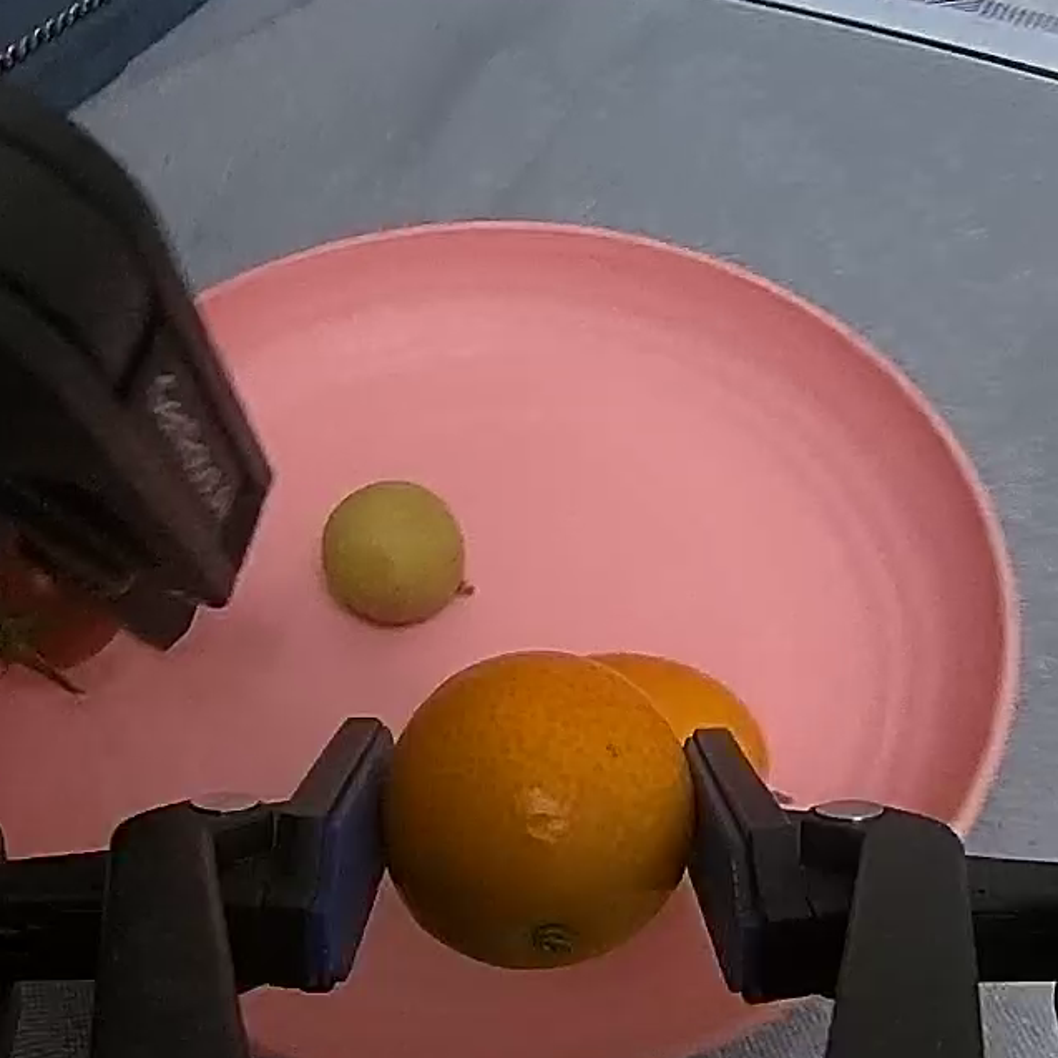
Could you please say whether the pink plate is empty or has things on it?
The pink plate has some fruit on it.

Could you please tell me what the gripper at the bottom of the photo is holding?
An orange

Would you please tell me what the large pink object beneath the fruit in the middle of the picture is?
A pink plate or shallow tray

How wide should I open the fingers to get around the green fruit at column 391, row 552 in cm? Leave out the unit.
2.7

